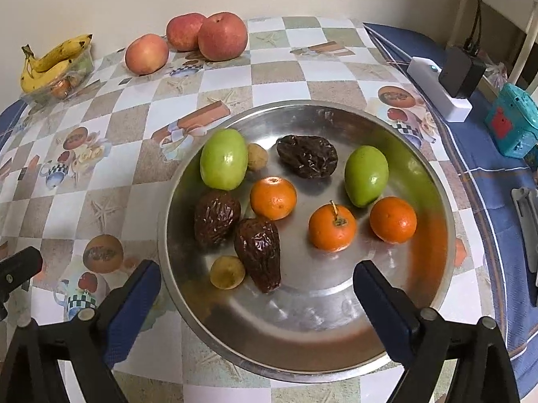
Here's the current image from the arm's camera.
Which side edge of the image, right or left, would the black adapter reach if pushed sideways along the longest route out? Left
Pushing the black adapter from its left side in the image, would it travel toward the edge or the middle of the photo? The edge
